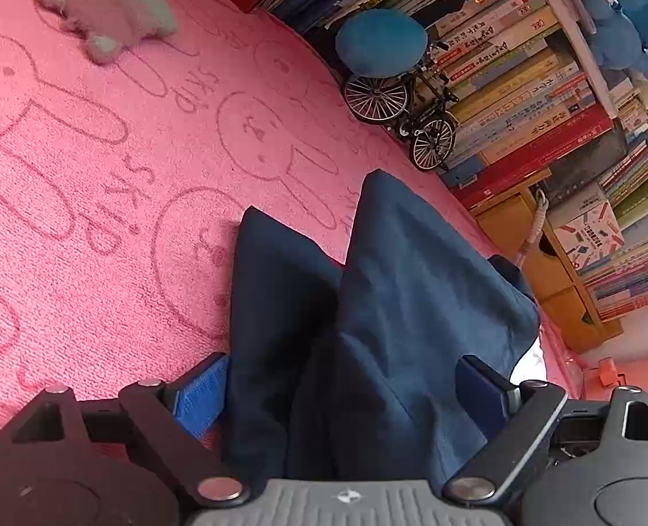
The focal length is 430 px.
Prompt: The spot at (122,113) vs the spot at (229,389): is the first one farther from the camera? Answer yes or no.
Response: Yes.

Prompt: What distance separates the spot at (610,34) from the camera? (in cm) A rough figure will do. Write numbers in words.
Response: Thirty-six centimetres.

Prompt: From where the camera sits, does the spot at (409,62) lie nearer than the spot at (202,243)? Answer yes or no.
Response: No.

